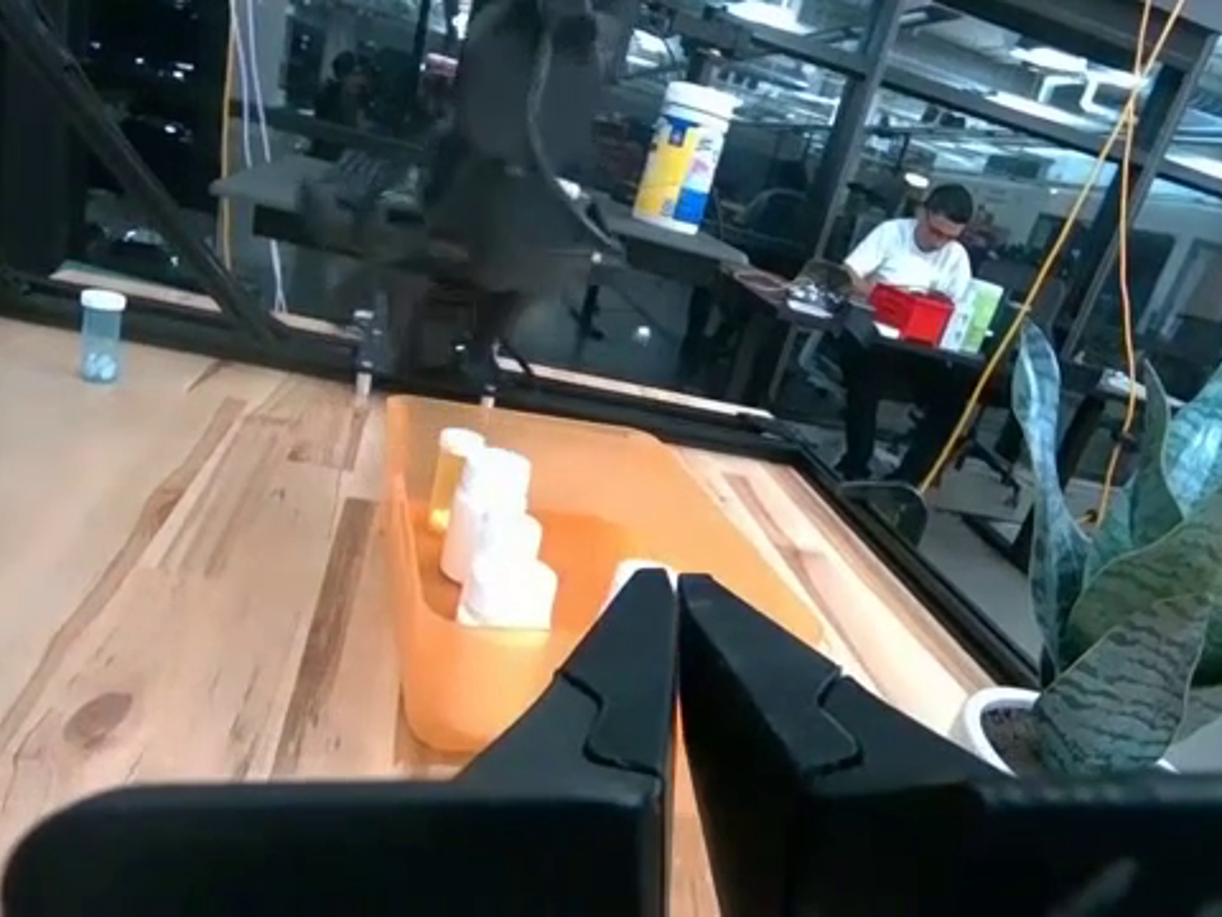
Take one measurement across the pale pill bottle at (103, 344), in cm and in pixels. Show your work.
Physical span ≈ 6.5 cm
Edges: (103, 291), (103, 383)
Span in the image = 383 - 291 = 92 px
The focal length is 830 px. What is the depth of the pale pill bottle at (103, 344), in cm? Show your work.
Depth = focal length × physical span / span in the image = 830 × 6.5 / 92 = 58.6 cm
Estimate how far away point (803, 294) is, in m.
2.662
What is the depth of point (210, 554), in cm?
42.4
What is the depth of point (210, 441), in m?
0.543
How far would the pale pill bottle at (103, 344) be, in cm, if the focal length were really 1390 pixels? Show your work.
Depth = focal length × physical span / span in the image = 1390 × 6.5 / 92 = 98.2 cm
